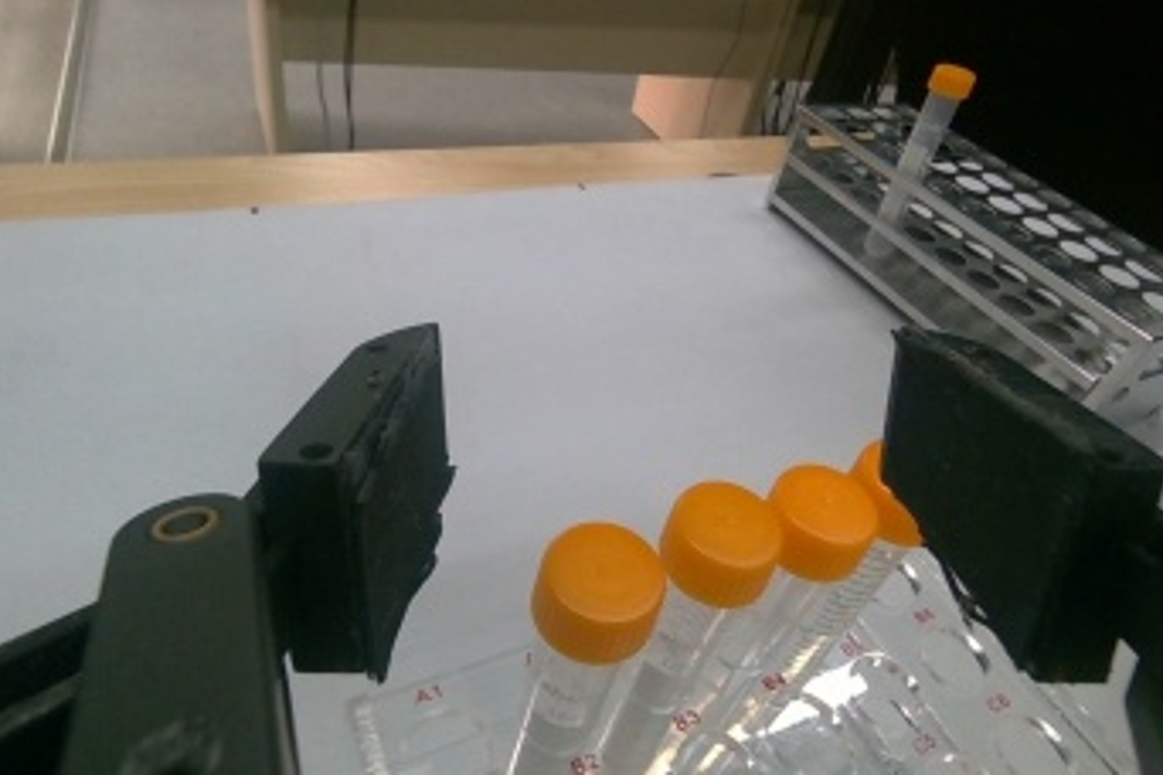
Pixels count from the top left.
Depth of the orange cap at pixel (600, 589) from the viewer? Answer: approximately 4.6 inches
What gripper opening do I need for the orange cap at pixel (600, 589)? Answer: approximately 0.8 inches
